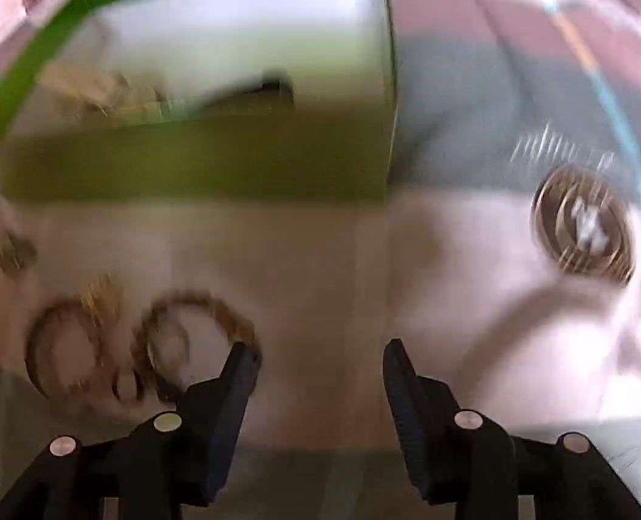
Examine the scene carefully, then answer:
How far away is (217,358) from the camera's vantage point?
16.4 centimetres

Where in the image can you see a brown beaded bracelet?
(192, 340)

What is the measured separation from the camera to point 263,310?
0.172 m

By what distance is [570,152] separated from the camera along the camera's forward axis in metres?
0.198

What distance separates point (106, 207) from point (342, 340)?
0.160m

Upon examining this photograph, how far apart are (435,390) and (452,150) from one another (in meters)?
0.155

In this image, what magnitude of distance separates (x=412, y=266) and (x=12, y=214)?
0.907ft

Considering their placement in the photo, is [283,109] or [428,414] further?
[283,109]

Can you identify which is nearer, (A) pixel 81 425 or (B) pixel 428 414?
(B) pixel 428 414

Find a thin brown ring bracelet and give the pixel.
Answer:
(62, 349)

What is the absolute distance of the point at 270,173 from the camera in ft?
0.556

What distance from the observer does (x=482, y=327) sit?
16.2 centimetres

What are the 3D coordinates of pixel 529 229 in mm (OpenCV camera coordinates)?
(113, -16, 180)

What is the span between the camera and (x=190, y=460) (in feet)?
0.226

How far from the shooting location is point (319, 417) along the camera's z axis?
15.2 centimetres

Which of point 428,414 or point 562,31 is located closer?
point 428,414

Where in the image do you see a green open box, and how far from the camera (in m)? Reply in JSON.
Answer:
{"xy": [203, 170], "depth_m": 0.169}

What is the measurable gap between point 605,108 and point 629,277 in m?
0.150

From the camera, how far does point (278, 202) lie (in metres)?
0.194

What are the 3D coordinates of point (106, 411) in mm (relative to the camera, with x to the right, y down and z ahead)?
(-108, 76, 155)
